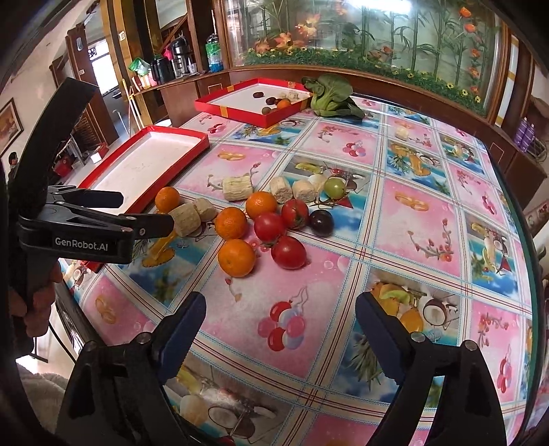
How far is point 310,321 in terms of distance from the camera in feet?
0.564

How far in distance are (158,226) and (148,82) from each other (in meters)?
1.971

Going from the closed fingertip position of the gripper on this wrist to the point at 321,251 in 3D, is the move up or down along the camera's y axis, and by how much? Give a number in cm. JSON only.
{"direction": "up", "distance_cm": 2.1}

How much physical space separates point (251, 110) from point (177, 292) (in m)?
0.433

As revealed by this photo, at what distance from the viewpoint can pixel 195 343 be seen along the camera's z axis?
160mm

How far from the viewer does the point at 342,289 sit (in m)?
0.188

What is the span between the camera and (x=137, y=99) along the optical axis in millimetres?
1375

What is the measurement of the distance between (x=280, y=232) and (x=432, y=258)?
0.180m

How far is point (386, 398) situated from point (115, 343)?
0.268 metres

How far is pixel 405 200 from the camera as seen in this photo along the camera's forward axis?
251 millimetres

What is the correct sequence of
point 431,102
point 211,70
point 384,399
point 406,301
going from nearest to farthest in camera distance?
point 384,399 → point 406,301 → point 431,102 → point 211,70

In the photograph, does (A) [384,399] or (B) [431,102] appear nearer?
(A) [384,399]

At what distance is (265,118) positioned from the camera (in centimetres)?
36.6

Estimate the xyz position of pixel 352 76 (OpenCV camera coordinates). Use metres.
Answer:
(0.419, -0.922, 0.910)

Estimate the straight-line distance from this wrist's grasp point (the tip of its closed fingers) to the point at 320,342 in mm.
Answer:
70

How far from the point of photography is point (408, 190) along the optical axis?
0.261 m

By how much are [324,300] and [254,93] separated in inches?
21.43

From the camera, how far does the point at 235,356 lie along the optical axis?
0.507 feet

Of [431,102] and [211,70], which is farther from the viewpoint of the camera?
[211,70]

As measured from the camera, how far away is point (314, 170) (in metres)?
0.291

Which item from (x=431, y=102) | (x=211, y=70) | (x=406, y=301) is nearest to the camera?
(x=406, y=301)

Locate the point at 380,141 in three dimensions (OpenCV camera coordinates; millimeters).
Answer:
(194, -182, 344)

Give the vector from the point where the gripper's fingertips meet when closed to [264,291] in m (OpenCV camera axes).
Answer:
(-0.016, 0.015, 0.063)

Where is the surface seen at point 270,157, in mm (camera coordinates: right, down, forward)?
(-16, -124, 317)

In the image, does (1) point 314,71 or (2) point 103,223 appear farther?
(1) point 314,71

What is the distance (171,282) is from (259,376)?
0.132 meters

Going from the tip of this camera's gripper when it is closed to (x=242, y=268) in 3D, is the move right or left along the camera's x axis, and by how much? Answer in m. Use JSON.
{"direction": "left", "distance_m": 0.034}
